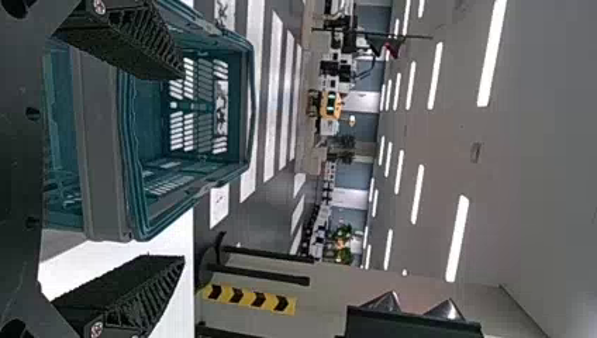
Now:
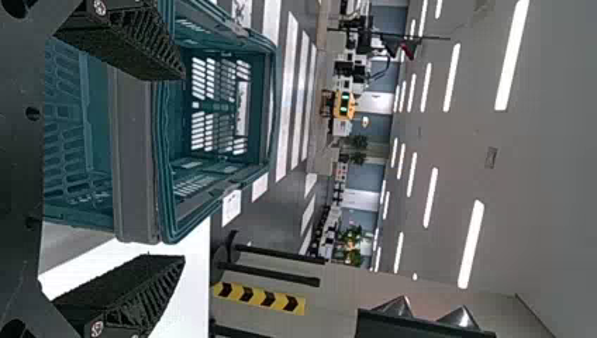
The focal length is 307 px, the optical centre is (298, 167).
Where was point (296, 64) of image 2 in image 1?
[281, 64]
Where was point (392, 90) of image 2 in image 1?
[377, 89]
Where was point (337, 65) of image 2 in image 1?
[323, 65]
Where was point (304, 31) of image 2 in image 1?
[289, 31]
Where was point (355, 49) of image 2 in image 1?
[340, 49]
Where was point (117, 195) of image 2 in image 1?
[86, 193]
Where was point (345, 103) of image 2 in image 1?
[332, 102]
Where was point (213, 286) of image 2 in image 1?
[203, 288]
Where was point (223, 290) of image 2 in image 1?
[212, 292]
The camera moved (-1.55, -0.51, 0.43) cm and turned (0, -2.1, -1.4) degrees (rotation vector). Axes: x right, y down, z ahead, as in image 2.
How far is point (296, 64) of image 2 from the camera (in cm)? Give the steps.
In image 1: (281, 64)
Lens distortion: small
With the camera's turn undone = (281, 64) rotated by (0, 2.1, 1.4) degrees = (295, 64)
Disparity in x = 295 - 296 = -1 px, too small to triangulate
Estimated depth: about 449.7 cm
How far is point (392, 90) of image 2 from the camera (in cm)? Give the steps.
In image 1: (377, 89)
Lens distortion: small
With the camera's turn undone = (377, 89) rotated by (0, 2.1, 1.4) degrees = (391, 90)
Disparity in x = 391 - 392 = -1 px, too small to triangulate
Estimated depth: about 1052.7 cm
